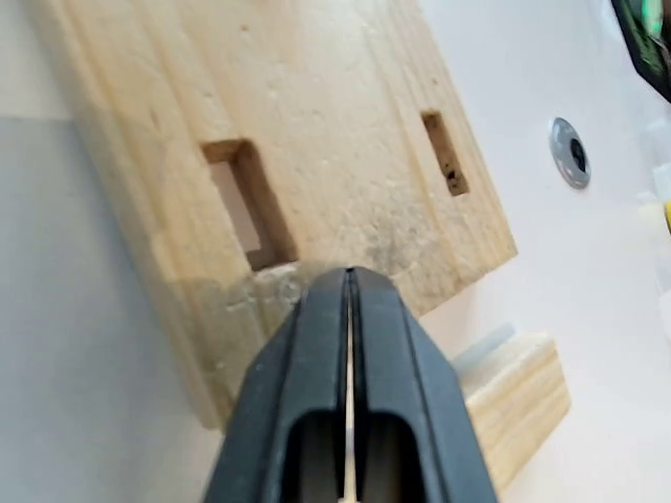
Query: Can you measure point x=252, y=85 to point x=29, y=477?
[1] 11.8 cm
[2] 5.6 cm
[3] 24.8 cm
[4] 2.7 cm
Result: 1
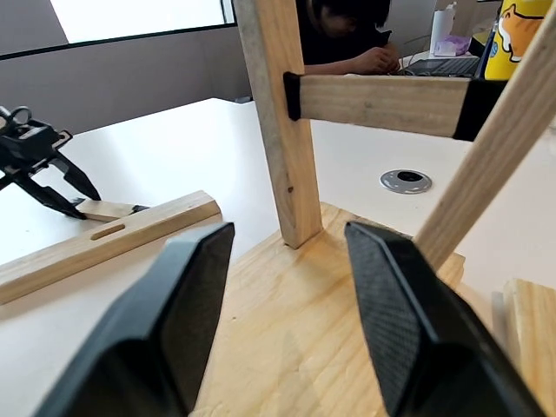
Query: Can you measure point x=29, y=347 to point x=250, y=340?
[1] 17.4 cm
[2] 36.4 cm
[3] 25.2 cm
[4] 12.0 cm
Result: 1
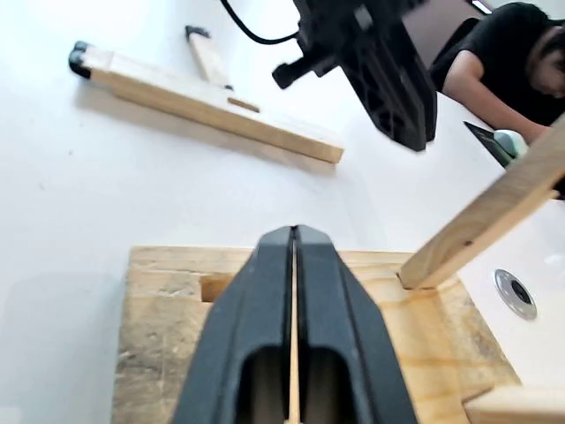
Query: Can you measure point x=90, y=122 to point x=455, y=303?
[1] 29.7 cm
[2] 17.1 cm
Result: 1
